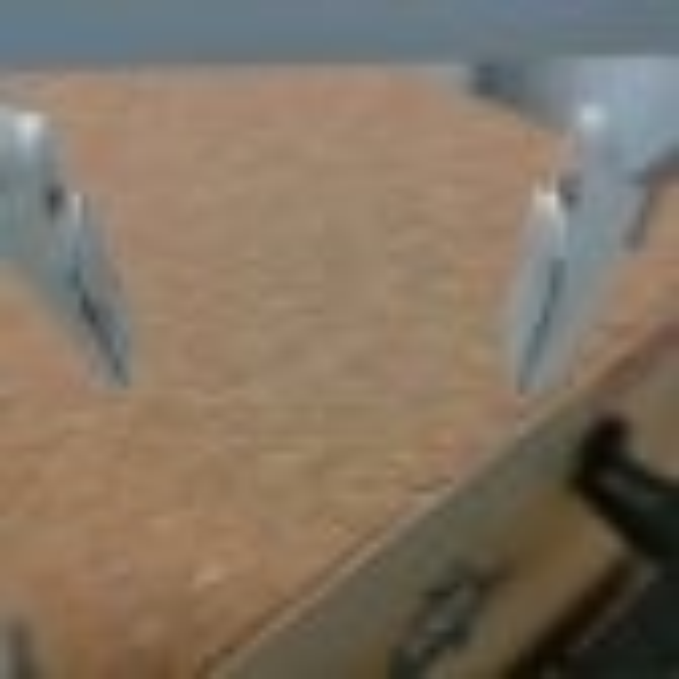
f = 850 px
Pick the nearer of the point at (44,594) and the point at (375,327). point at (44,594)
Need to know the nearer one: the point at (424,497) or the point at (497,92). point at (424,497)
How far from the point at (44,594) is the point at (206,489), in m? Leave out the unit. 0.057
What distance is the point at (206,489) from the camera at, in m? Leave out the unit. 0.282
